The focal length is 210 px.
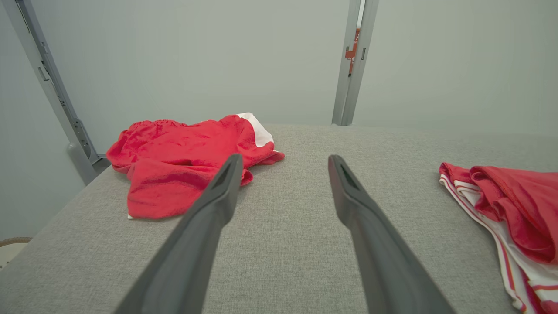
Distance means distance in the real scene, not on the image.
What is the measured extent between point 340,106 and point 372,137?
0.366 meters

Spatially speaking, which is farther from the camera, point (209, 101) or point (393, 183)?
point (209, 101)

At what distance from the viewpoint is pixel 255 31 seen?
0.632 metres

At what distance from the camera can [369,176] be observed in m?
0.300

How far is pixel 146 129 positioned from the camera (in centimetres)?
36.6

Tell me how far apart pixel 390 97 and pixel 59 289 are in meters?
0.858

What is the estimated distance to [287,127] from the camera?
443 mm

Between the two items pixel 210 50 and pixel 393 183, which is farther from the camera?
pixel 210 50

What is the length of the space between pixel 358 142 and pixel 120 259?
375 mm

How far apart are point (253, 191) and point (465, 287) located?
0.230m

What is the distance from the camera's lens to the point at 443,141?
0.404 metres

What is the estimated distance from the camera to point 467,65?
66.2cm

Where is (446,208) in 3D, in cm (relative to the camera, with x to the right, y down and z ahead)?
(20.4, 7.1, 25.1)

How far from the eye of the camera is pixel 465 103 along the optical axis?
72.6 centimetres

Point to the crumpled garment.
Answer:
[183,162]

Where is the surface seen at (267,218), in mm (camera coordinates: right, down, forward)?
(-12, 77, 237)

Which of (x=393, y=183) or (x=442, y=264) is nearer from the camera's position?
(x=442, y=264)

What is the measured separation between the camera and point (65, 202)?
23.19 inches
